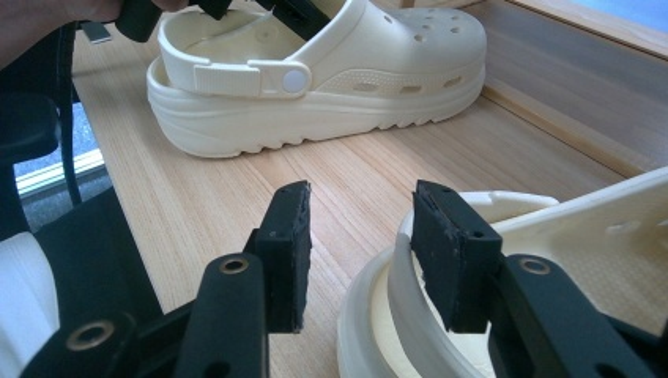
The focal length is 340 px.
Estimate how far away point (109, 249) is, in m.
0.269
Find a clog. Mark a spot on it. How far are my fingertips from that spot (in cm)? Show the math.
Where the fingertips would meet: pixel (360, 215), depth ≈ 11.2 cm
Clog: pixel (256, 88), depth ≈ 21.3 cm
Forward = object depth - fingertip depth = 21.3 - 11.2 = 10.1 cm
Right of the fingertips ≈ -5.7 cm
Down from the fingertips ≈ -7.1 cm
Distance = √(forward² + right² + down²) = √(10.1² + (-5.7)² + (-7.1)²) = 13.6 cm
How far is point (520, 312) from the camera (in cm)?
6.2
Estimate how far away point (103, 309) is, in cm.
23.9
